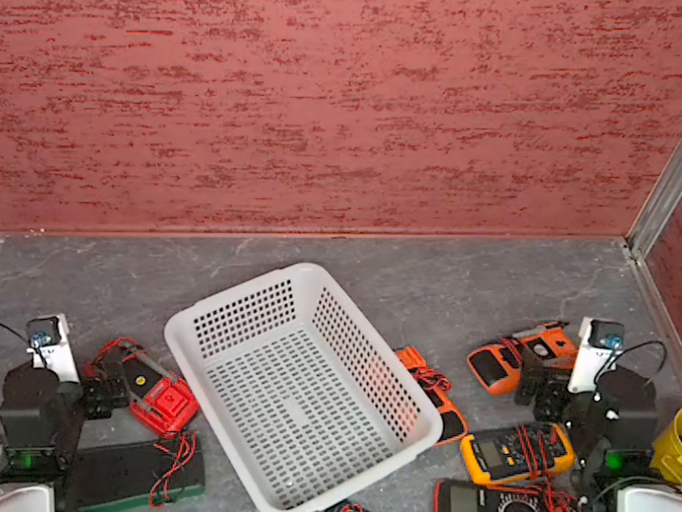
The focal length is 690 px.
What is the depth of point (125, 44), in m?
0.980
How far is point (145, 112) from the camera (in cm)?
106.7
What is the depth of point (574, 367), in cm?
81.9
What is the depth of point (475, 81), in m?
1.029
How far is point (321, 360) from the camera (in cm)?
105.5
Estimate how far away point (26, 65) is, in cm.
101.3
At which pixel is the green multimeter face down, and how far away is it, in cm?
(109, 476), 91.5 cm
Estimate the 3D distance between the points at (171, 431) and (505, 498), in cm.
45.3
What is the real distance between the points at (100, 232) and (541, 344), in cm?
78.2
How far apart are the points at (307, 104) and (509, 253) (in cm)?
45.6
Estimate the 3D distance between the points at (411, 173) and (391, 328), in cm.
27.1
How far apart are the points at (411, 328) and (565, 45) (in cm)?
47.2
